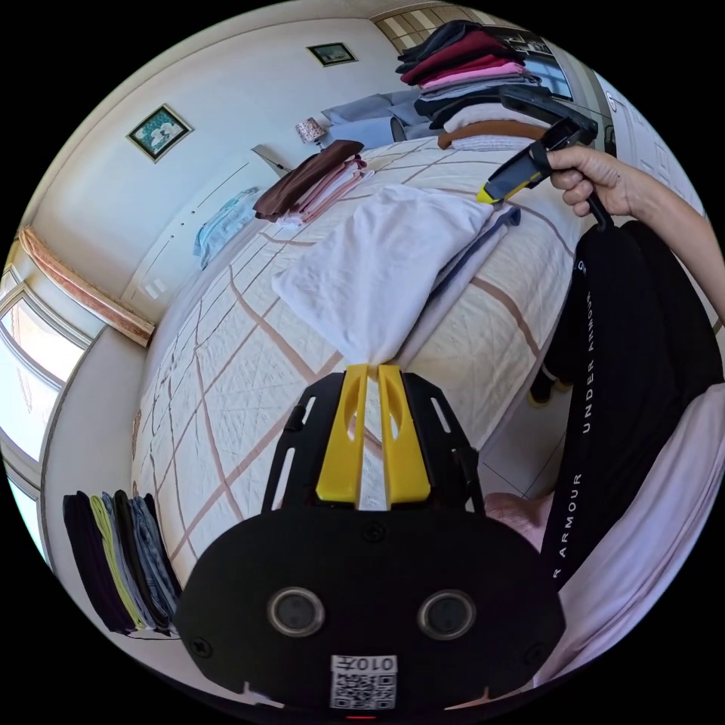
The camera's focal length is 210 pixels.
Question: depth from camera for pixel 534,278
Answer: approximately 17.8 centimetres

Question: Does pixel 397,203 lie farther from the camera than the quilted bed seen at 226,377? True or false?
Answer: false

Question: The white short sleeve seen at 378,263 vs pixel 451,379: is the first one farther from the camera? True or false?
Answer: true

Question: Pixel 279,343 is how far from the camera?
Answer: approximately 26.4 centimetres

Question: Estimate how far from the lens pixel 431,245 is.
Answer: approximately 18.9 centimetres

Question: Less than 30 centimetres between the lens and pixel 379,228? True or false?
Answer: true

